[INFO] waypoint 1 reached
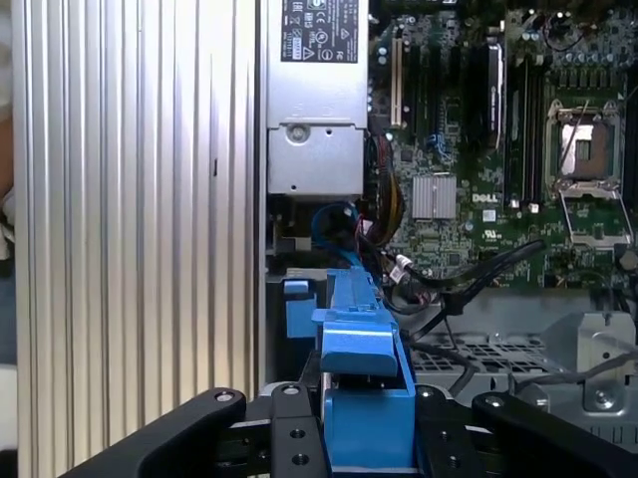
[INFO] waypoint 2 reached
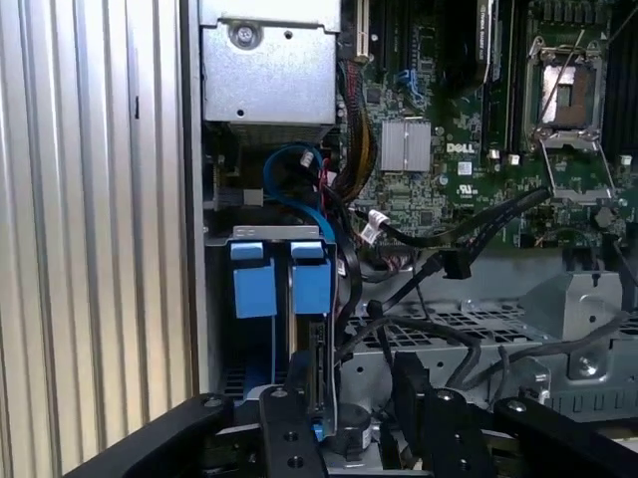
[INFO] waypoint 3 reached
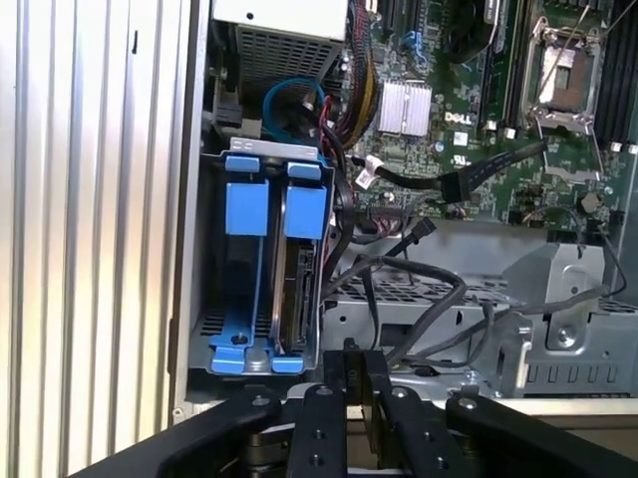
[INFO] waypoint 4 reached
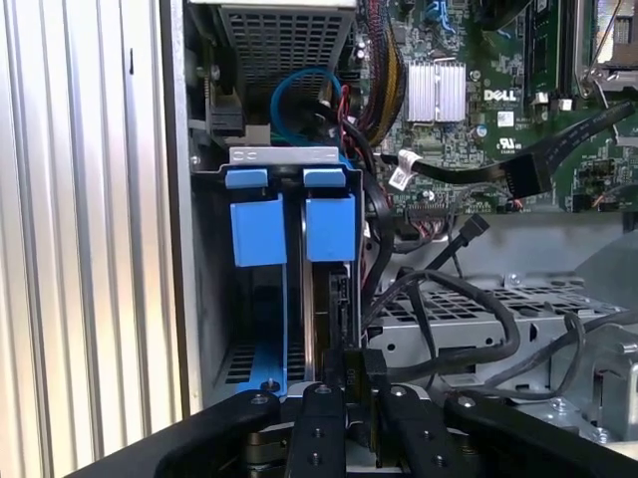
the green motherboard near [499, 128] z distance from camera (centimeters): 30
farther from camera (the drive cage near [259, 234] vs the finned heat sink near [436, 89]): finned heat sink
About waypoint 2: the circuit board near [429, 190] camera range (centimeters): 35
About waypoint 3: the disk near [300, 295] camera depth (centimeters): 21
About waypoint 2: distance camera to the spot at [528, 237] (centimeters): 37
